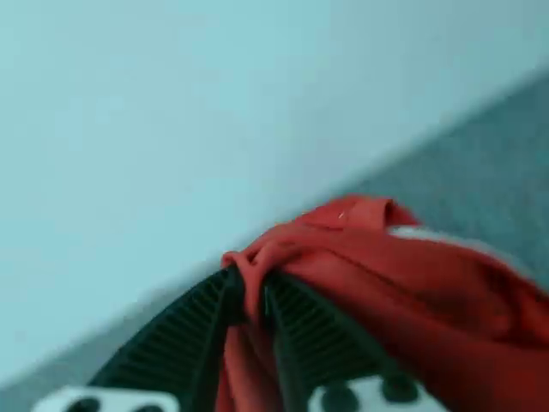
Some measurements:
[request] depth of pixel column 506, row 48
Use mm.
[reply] 465
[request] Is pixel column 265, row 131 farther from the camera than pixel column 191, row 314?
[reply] yes
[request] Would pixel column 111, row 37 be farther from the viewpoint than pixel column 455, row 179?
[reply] no
